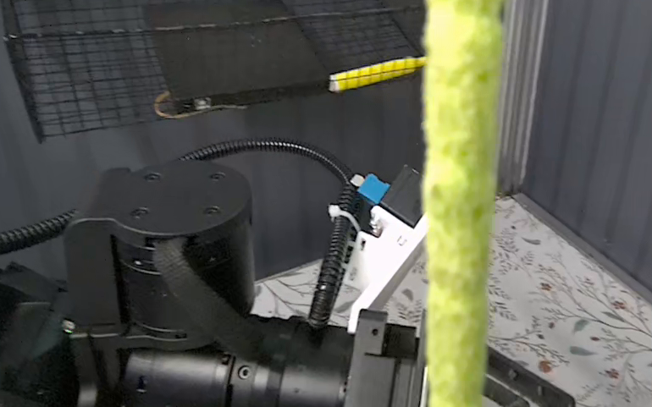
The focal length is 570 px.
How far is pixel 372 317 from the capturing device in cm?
26.1

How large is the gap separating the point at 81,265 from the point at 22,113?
1.351ft

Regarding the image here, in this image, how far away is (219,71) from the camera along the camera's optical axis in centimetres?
54.3

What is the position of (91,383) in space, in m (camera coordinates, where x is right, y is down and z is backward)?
(-0.093, 0.070, -0.275)

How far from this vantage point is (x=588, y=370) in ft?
1.921

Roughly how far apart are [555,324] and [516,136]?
0.309 metres

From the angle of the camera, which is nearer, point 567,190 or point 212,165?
point 212,165

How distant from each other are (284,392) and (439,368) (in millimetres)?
217

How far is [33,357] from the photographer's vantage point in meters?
0.273

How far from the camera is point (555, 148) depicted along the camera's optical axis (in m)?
0.790

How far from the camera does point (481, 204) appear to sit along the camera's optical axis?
52 mm

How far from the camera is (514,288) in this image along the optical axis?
69.9cm

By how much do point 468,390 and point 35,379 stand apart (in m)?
0.250

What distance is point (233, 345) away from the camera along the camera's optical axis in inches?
10.52

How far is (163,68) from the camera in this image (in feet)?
1.762

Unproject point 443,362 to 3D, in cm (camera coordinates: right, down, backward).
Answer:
(1.3, 1.6, -6.0)

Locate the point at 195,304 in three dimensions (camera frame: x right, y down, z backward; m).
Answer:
(-0.048, 0.037, -0.250)

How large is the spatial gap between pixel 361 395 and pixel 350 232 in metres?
0.085

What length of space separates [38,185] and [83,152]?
0.049 meters
